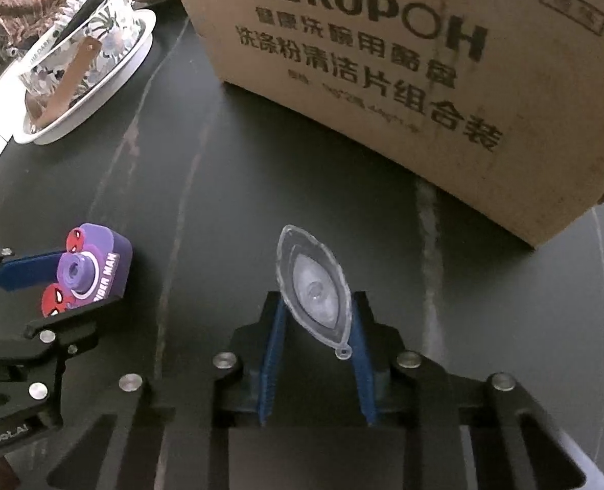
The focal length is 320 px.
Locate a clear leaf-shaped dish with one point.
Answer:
(312,287)

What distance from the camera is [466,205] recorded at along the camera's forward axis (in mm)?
139

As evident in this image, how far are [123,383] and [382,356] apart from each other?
72 millimetres

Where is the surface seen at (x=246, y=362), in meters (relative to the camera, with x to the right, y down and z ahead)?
(-0.016, 0.033, 0.083)

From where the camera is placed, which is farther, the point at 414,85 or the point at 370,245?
the point at 370,245

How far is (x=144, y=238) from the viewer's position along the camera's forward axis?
16.4cm

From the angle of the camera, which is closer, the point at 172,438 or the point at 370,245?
the point at 172,438

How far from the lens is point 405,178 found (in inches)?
5.90

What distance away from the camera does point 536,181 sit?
0.091 meters

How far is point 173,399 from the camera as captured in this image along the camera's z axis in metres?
0.067

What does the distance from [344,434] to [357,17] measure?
15.8 cm

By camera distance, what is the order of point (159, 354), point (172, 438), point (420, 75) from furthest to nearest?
1. point (159, 354)
2. point (420, 75)
3. point (172, 438)

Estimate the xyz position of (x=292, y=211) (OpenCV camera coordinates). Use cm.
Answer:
(-0.5, -1.7, 15.4)

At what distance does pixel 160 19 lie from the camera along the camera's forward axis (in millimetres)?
282

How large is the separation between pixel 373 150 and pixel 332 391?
117 mm

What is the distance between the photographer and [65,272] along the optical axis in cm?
12.6

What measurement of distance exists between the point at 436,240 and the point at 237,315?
3.85 inches

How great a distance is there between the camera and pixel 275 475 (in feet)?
0.362
